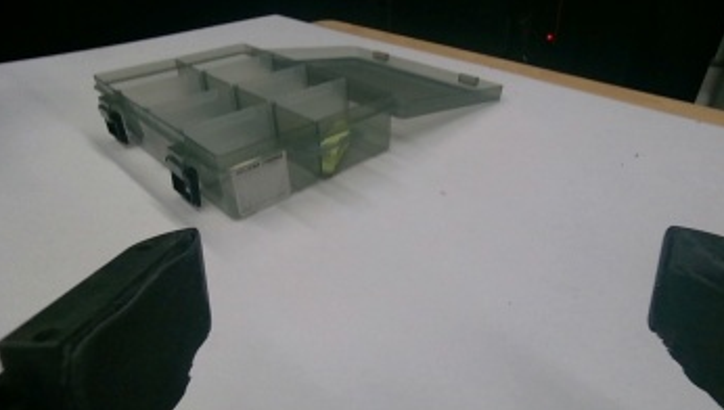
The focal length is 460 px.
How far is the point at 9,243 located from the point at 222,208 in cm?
11.1

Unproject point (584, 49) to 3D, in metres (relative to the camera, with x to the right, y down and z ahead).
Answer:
(0.857, -0.600, 1.704)

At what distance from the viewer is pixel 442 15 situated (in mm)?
1597

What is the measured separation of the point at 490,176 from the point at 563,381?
15.3 centimetres

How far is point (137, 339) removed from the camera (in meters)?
0.07

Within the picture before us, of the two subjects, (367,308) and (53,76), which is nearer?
(367,308)

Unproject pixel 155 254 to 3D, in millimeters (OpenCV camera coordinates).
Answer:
(-33, 8, 76)

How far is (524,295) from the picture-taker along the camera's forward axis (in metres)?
0.20

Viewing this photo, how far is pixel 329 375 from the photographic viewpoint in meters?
0.17

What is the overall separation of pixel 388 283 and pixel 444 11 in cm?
157.4

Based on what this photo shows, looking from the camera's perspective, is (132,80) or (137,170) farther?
(132,80)

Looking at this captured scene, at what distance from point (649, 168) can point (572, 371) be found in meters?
0.19

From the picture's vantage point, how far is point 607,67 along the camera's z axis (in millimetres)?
1645

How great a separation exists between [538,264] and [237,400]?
0.490 ft

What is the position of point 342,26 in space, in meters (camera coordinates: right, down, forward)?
(-0.030, -0.279, 0.716)

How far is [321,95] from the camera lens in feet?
1.07

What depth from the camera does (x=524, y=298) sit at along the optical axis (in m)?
0.20

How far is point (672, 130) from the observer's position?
0.34 m

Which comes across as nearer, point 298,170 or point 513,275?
point 513,275

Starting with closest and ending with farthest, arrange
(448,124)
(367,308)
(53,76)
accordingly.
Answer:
(367,308) < (448,124) < (53,76)

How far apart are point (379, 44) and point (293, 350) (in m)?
0.47

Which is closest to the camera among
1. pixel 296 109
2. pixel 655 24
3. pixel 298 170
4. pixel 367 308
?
pixel 367 308

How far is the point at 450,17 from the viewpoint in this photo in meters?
1.59
